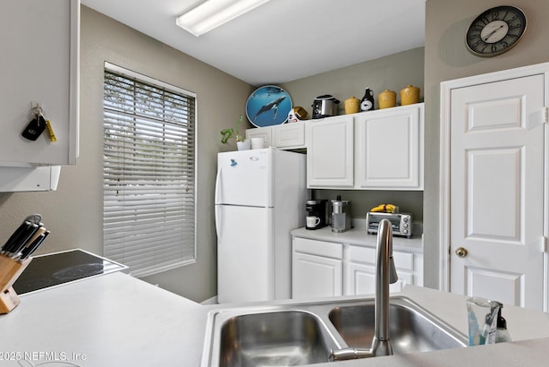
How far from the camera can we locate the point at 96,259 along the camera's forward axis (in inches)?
66.2

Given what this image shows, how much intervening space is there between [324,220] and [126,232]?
1947 millimetres

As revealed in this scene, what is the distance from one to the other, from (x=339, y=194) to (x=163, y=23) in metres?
2.36

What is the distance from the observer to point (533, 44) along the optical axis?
62.3 inches

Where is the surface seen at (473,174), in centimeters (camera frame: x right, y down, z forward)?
(131, -6, 175)

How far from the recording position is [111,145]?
2149 mm

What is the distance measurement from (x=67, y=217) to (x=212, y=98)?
1.79 metres

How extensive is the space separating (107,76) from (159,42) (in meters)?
0.61

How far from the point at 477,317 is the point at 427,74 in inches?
72.2

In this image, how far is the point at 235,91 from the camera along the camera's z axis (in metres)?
3.28

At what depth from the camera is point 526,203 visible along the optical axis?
1.60 meters

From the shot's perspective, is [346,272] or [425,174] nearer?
[425,174]

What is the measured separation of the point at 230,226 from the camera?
2768 millimetres

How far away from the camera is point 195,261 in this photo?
2762mm

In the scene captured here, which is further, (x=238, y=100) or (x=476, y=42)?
(x=238, y=100)

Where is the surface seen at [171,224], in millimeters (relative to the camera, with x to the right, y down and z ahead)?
(-1001, 395, 2572)

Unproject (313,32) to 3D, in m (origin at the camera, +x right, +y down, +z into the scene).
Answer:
(0.34, -1.31, 2.30)

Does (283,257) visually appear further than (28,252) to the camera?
Yes

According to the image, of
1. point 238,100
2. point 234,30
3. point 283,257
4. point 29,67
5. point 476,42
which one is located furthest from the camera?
point 238,100

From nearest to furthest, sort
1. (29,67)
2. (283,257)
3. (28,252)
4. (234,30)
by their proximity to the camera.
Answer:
(29,67), (28,252), (234,30), (283,257)

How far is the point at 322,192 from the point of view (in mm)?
3155

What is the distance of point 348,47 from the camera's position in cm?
258

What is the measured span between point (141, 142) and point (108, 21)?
3.16 feet
